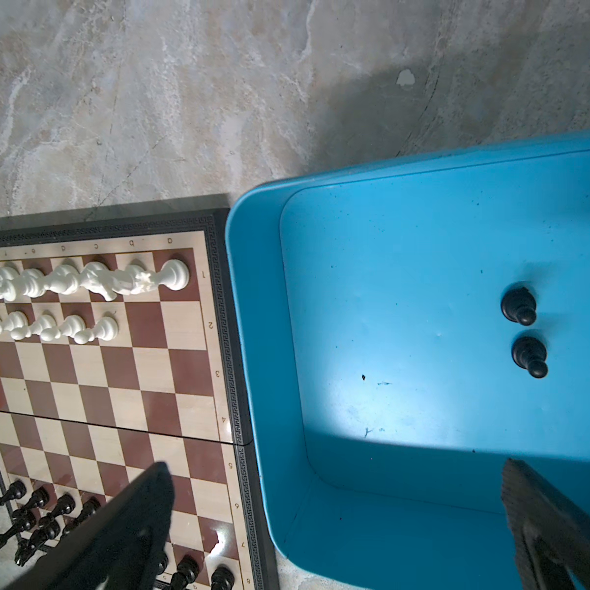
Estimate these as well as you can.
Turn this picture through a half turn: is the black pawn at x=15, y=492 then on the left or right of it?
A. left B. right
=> B.
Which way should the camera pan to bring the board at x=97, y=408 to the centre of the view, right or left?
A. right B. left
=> B.
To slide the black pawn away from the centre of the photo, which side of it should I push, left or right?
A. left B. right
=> B.
